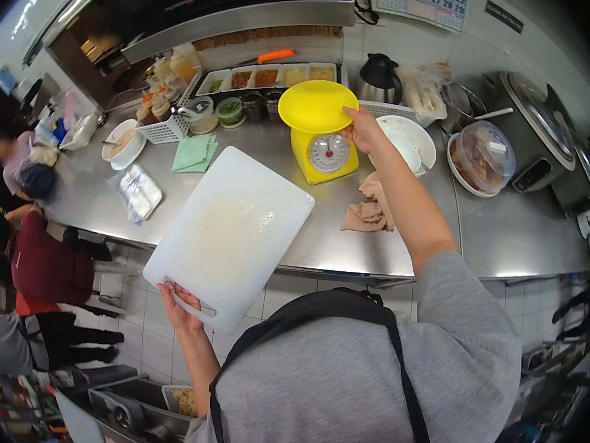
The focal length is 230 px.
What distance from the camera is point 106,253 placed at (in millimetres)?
1466

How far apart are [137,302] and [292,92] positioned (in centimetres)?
169.9

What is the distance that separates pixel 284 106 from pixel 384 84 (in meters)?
0.31

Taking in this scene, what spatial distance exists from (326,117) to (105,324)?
6.888ft

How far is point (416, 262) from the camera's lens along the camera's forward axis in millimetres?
301

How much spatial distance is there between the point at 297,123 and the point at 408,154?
0.28 meters

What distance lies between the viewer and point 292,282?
129.6 centimetres

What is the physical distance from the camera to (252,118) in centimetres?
64.6

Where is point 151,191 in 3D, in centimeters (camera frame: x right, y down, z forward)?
(-42.5, -9.0, 57.3)

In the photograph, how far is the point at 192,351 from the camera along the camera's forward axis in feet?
1.10

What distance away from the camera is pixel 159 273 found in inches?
14.41

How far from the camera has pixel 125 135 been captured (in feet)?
2.13

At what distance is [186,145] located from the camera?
62.1cm

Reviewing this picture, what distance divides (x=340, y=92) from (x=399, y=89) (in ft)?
0.63

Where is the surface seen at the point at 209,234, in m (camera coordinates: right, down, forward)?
(-0.156, 0.023, 0.394)

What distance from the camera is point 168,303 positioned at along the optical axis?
0.34 m

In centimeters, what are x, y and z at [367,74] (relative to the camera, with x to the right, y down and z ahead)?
(20.4, -40.2, 50.6)

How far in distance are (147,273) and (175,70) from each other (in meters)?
0.65
